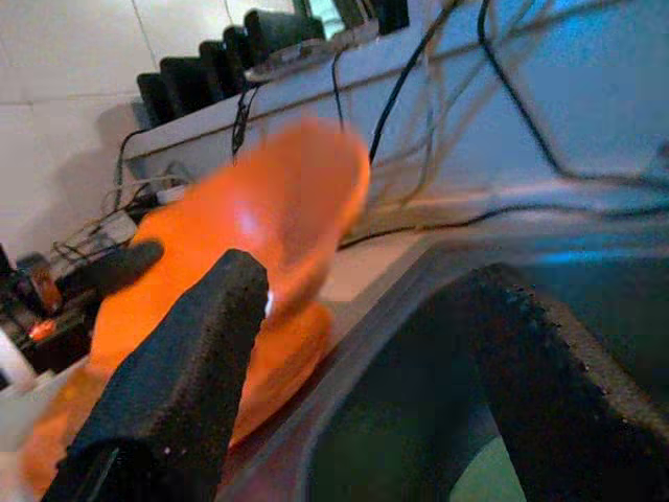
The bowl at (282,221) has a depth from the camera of thirty-one centimetres.
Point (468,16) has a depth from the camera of forty-one centimetres.
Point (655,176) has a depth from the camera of thirty-nine centimetres.
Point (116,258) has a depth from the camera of twenty-nine centimetres.
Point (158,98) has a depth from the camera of eighty-one centimetres.
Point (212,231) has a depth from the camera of thirty-two centimetres.
